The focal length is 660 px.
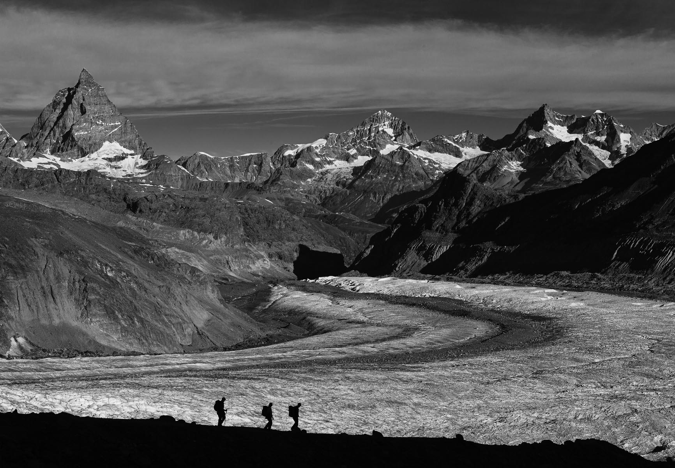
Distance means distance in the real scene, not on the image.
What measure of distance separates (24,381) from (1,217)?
31.5 metres

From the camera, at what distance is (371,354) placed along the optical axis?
56.6 m

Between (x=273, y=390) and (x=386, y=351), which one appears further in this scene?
(x=386, y=351)

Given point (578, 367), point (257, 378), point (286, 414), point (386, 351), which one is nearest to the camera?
point (286, 414)

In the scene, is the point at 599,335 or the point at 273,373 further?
the point at 599,335

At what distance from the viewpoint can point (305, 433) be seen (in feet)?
78.6

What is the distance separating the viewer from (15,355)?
47094mm

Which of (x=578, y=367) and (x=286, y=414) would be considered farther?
(x=578, y=367)

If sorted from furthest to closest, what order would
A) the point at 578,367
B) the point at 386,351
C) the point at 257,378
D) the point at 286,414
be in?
the point at 386,351
the point at 578,367
the point at 257,378
the point at 286,414

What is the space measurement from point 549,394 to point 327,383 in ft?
44.1

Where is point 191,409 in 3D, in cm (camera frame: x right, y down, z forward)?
(-717, 865, 3241)

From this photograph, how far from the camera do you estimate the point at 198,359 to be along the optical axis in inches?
1934

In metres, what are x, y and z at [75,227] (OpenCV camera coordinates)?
(-29.38, -0.68, 73.62)

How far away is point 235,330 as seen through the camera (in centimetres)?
7069

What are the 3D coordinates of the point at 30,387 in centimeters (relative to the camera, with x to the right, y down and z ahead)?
(-1567, 780, 3353)

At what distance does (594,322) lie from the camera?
7900 cm

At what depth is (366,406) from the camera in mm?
35719

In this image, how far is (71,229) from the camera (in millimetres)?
71375

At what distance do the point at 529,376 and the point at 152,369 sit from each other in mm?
25308

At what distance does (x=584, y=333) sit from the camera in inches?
2739

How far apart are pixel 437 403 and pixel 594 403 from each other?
9037 millimetres

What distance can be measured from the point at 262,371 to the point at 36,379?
1382 cm

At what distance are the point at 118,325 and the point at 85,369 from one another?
15231 millimetres
